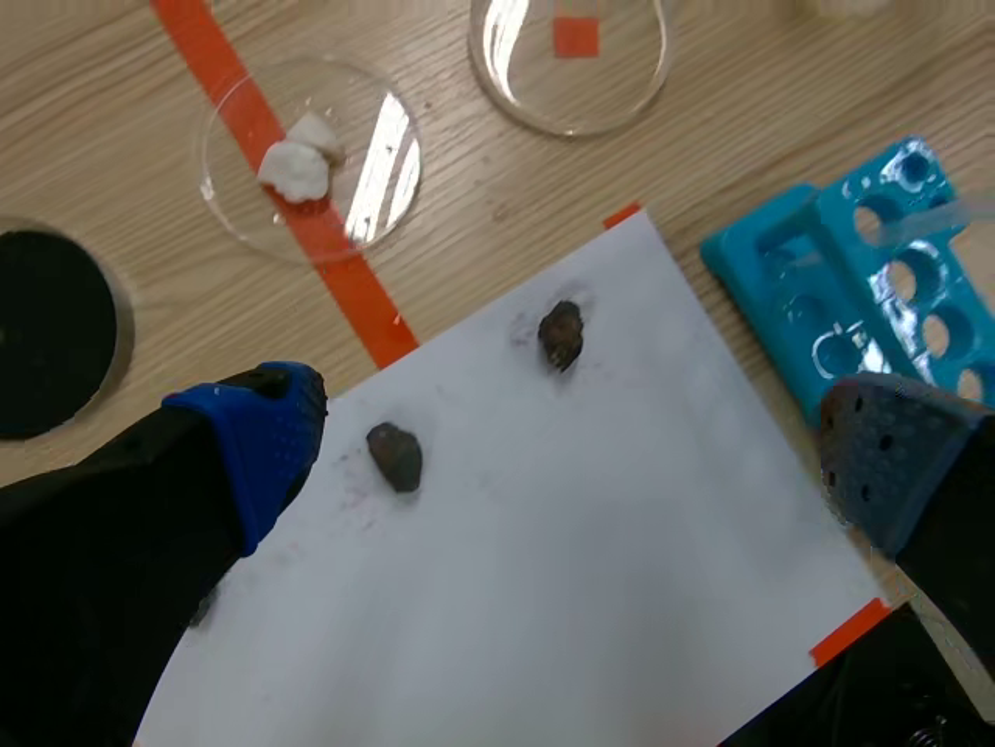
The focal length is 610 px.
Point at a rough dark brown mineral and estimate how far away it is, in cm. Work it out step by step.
Position in the image: (395, 450)
Opposite edges: (382, 424), (415, 489)
Apparent size = sqrt((415 - 382)**2 + (489 - 424)**2) = 73 px
True size ~ 2.9 cm
Distance from the camera = focal length * true size / apparent size = 610 * 2.9 / 73 = 24.2 cm
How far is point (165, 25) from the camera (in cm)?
25.8
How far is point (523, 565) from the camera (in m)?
0.256
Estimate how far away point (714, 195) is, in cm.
27.8
